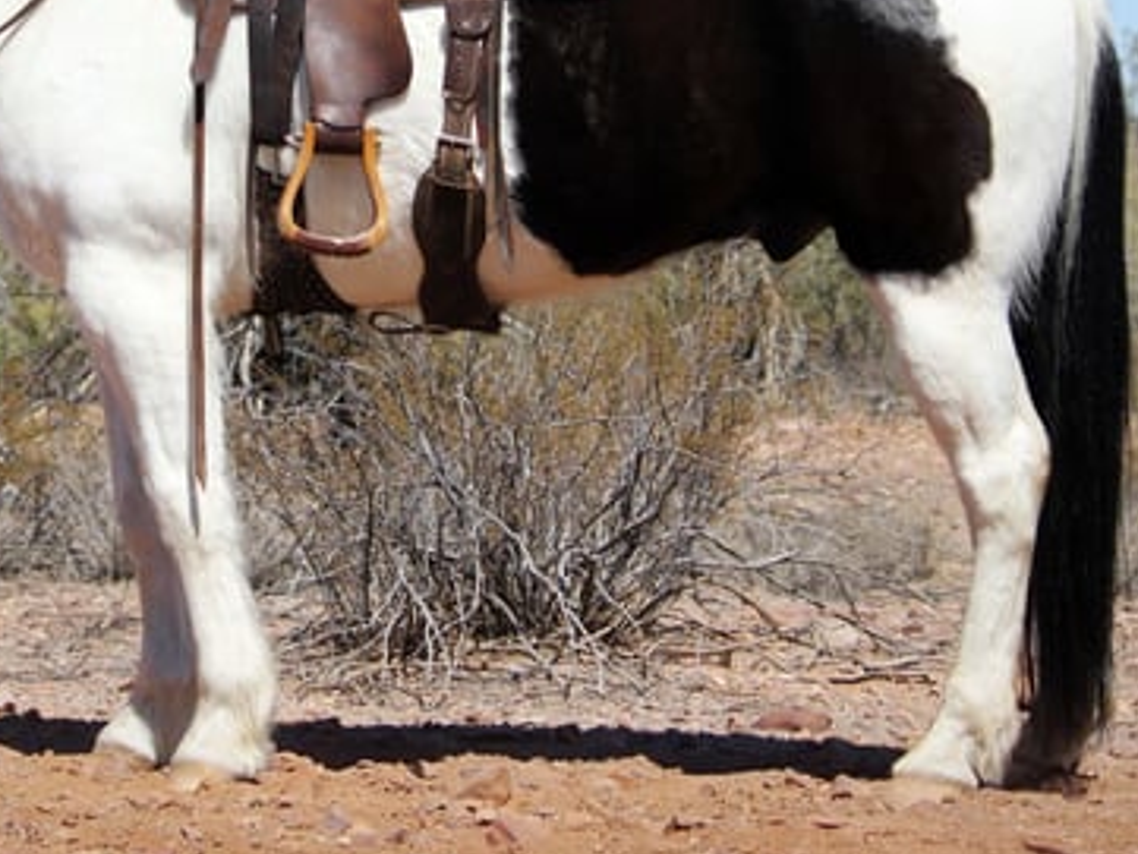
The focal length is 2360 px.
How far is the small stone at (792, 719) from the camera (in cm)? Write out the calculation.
Opposite edges: (755, 719), (832, 722)
Physical span ~ 21.8 cm
Span in pixels = sqrt((832 - 755)**2 + (722 - 719)**2) = 77 px
Depth = focal length * physical span / span in pixels = 2360 * 21.8 / 77 = 668.2 cm
